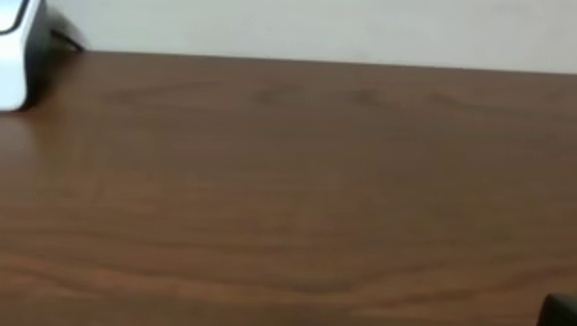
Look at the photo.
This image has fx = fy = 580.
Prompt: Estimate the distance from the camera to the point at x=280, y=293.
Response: 329 mm

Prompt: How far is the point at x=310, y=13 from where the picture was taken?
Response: 583 mm

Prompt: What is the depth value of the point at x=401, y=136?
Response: 490 mm

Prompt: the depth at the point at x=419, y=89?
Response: 566 mm

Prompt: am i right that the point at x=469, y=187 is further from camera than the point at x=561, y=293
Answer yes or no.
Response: Yes

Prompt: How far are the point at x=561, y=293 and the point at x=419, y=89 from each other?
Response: 261 mm

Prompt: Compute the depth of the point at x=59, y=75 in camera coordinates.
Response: 540 mm

